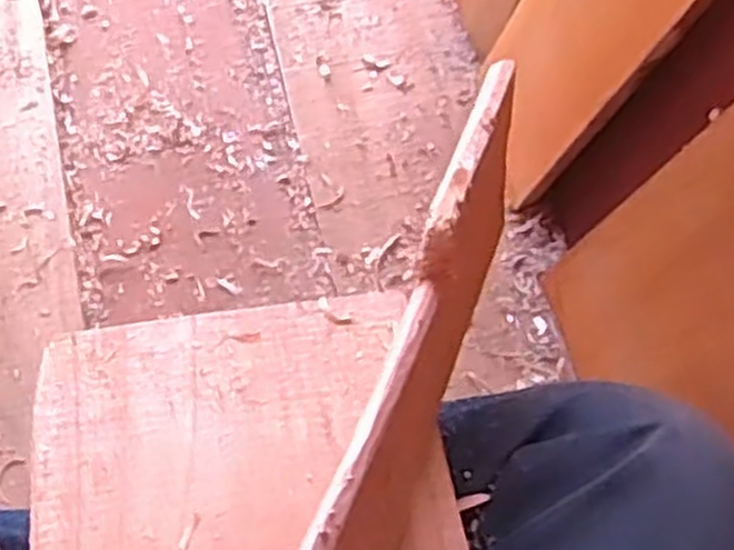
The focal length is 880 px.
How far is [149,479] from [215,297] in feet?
0.77

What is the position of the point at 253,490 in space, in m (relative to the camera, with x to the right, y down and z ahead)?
(-0.057, 0.104, 0.423)

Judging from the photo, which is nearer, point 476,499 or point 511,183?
point 476,499

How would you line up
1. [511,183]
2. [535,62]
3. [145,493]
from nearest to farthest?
1. [145,493]
2. [535,62]
3. [511,183]

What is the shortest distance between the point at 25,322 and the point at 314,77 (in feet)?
0.97

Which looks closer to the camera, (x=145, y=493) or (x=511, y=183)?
(x=145, y=493)

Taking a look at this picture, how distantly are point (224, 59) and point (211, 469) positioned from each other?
390mm

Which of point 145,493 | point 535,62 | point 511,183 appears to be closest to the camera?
point 145,493

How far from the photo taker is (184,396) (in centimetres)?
43.9

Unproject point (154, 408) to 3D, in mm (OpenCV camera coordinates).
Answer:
(-109, 67, 434)

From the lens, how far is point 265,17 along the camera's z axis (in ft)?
2.35

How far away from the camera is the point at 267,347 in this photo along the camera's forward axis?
0.46 metres

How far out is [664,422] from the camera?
0.44 meters

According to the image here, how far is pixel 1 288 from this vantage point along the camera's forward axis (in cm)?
61.5

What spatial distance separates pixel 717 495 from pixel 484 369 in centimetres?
22.9

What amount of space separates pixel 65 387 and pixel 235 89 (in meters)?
0.34

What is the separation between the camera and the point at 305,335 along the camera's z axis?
0.46 metres

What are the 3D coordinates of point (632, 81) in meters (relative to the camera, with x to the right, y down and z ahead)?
(0.147, -0.110, 0.518)

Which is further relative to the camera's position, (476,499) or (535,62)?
(535,62)

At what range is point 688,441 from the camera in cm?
43.9

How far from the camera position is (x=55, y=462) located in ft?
1.37

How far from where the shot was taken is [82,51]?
0.68m

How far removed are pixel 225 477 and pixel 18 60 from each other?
0.42m
